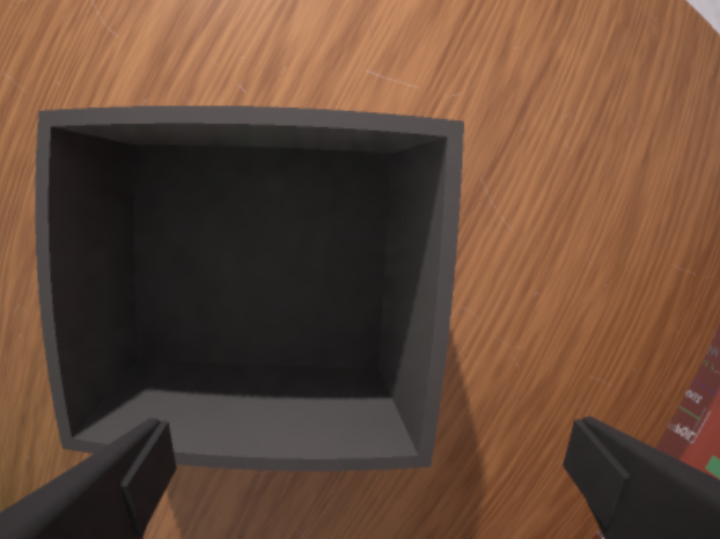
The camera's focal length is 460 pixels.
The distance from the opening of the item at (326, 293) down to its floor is 79 mm.
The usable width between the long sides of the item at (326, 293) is 102 mm.
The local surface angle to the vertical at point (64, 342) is 2 deg.
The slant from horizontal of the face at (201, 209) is 0 deg.
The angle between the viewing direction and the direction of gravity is 13 deg.
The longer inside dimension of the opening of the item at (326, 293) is 117 mm.
